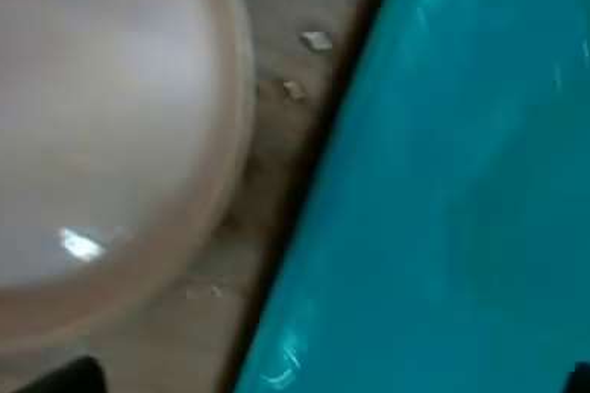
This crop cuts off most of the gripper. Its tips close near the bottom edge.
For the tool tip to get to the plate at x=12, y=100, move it 4 in left, 1 in up and 4 in forward.
